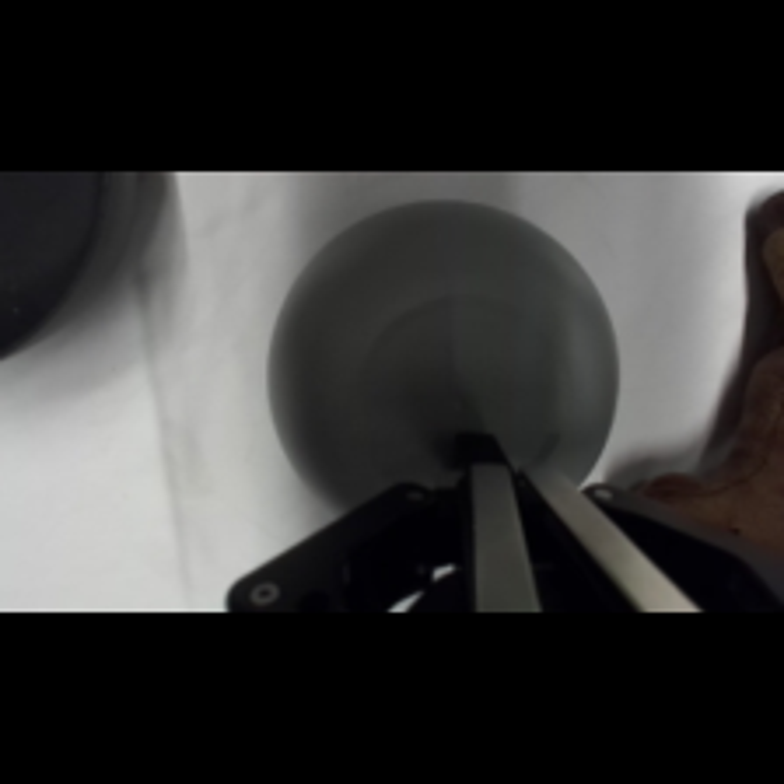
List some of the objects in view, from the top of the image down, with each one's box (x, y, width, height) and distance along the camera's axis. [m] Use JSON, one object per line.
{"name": "black round pan", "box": [0, 172, 130, 185], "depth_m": 0.201}
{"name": "gray bowl", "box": [270, 203, 350, 305], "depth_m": 0.158}

